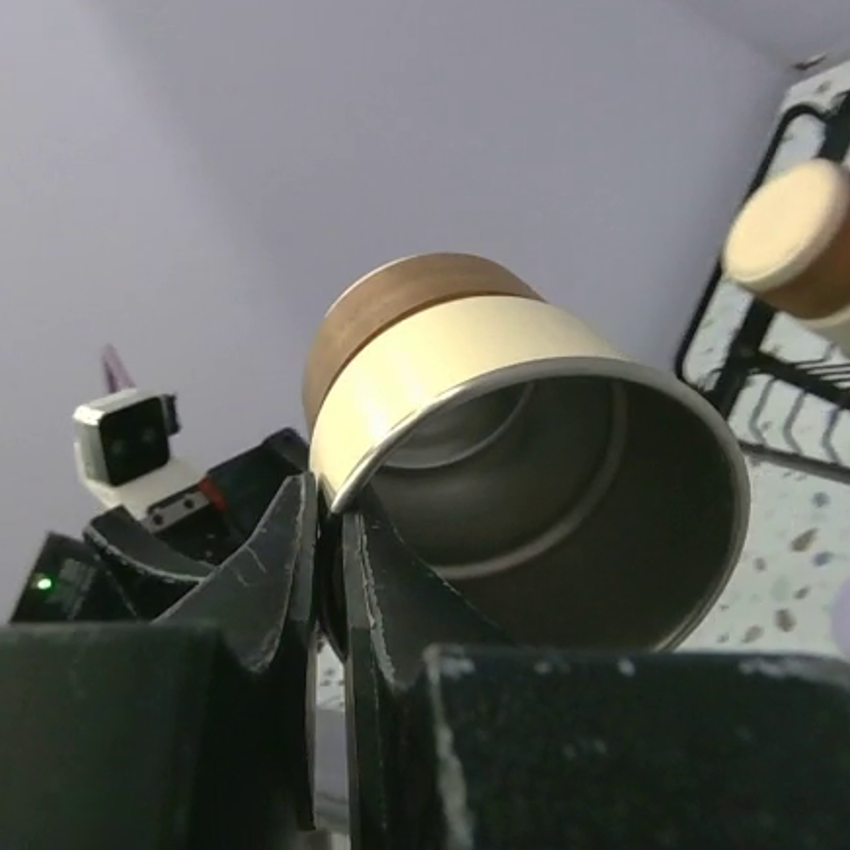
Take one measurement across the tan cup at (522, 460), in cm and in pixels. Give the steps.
Real span ≈ 9.4 cm
Opposite edges: (321, 331), (721, 589)
Span in pixels = √((721 - 321)² + (589 - 331)²) = 476 px
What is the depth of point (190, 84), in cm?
82.0
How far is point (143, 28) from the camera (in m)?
0.807
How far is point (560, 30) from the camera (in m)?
0.882
